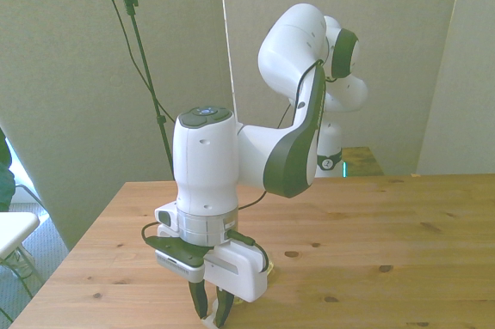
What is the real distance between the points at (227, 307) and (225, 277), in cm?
8.2
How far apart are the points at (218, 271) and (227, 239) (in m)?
0.054
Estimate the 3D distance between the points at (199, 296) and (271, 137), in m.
0.296
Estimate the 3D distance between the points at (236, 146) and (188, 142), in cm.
6.3
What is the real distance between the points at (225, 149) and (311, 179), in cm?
14.0
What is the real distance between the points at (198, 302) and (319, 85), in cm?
41.6
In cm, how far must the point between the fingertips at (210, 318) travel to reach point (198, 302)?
3.4
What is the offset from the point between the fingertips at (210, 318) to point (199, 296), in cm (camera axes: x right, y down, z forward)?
-1.8, -3.9, -0.7
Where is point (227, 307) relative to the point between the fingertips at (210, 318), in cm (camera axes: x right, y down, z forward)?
3.4, -3.0, -3.4
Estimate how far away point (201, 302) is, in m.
0.580
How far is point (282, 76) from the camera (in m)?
0.582
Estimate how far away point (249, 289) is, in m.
0.466
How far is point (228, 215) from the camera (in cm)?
46.3
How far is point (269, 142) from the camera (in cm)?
47.5
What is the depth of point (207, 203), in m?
0.442
